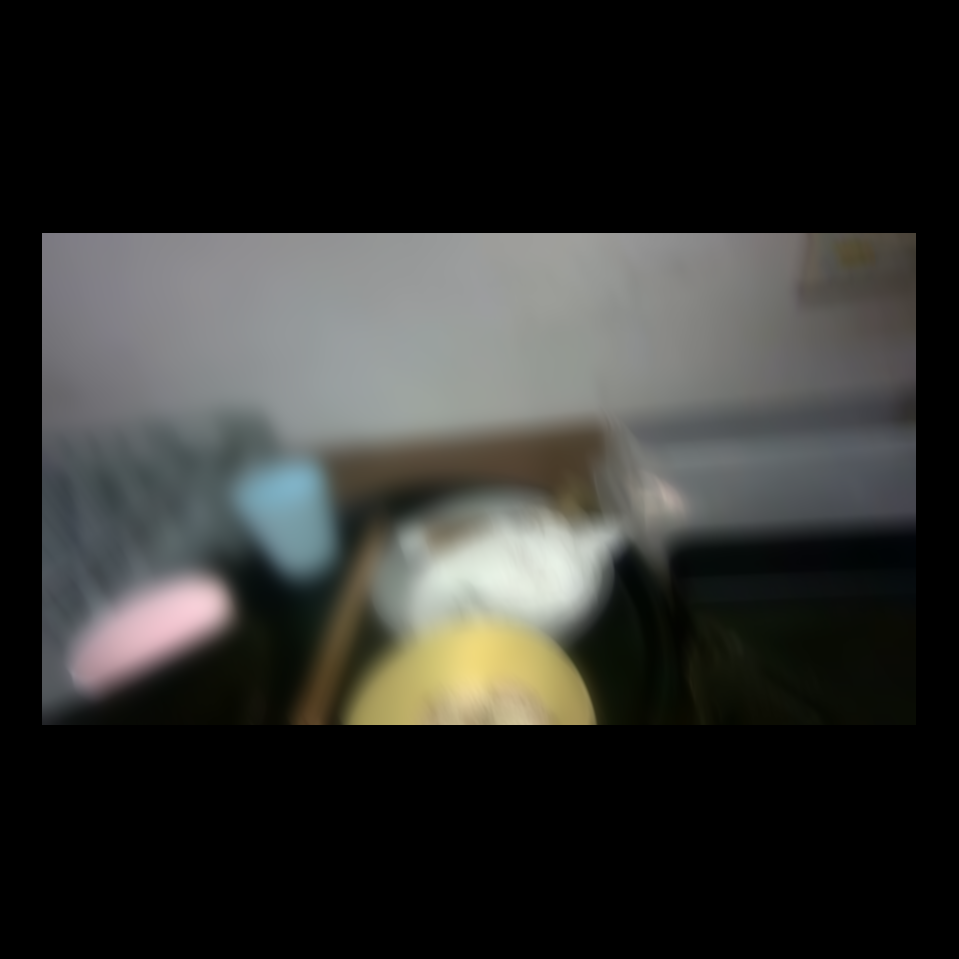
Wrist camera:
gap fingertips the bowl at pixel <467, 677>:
166 millimetres
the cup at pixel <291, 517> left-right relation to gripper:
Left
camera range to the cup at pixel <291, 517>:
355 millimetres
